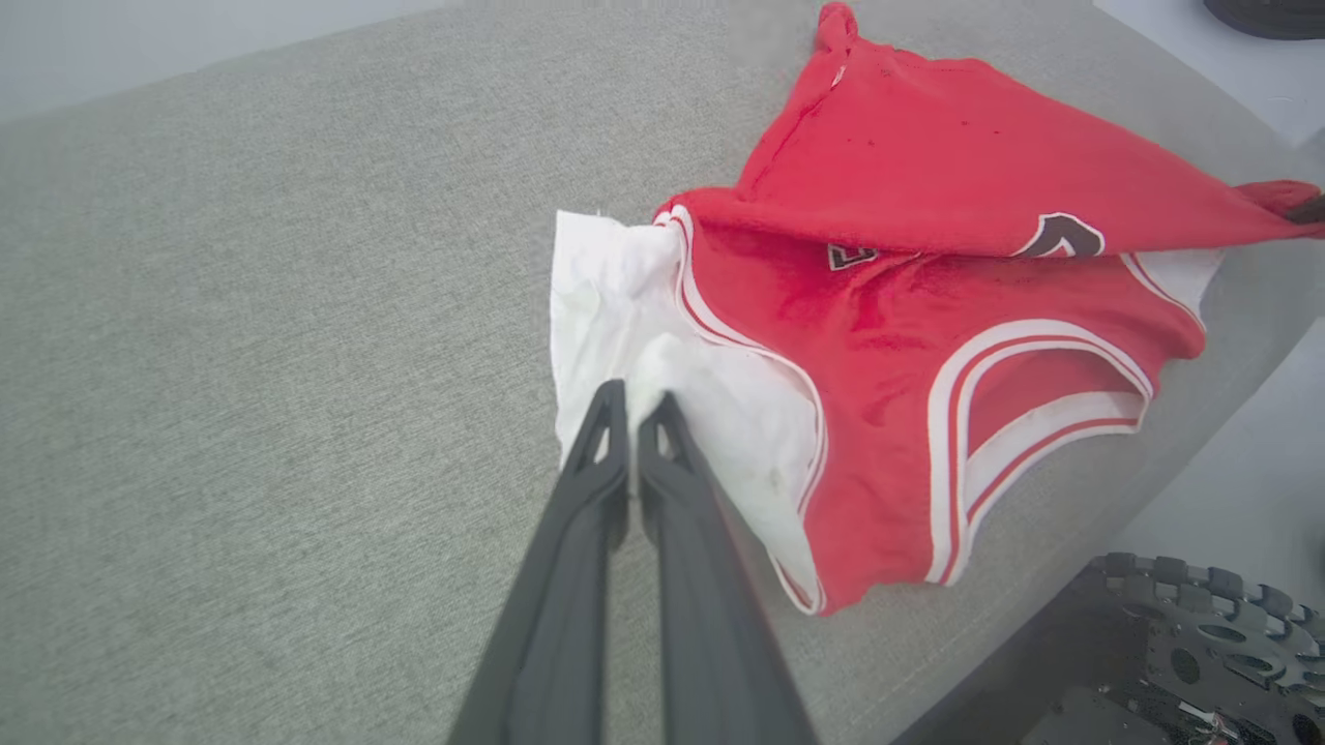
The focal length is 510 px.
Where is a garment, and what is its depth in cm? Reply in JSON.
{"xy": [940, 265], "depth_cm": 25.5}
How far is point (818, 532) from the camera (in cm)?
19.0
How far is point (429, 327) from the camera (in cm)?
21.2
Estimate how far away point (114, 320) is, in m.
0.20
